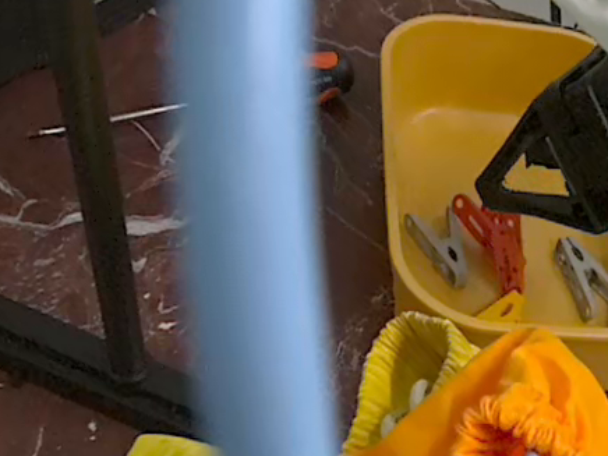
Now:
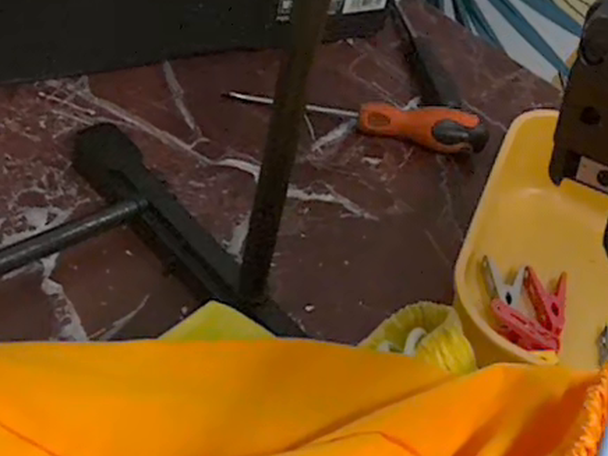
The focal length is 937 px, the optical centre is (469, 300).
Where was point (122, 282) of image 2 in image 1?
[3, 424]
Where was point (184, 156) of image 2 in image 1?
[15, 233]
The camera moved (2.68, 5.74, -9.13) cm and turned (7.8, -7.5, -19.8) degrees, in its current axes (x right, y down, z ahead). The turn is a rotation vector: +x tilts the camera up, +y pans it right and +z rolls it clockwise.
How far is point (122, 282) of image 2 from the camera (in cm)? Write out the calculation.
Match in image 1: (3, 424)
Lens distortion: small, but non-square pixels can throw off triangulation
Depth: about 54.8 cm
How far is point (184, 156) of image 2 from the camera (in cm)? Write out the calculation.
Match in image 1: (15, 233)
Lens distortion: small, but non-square pixels can throw off triangulation
Depth: about 63.2 cm
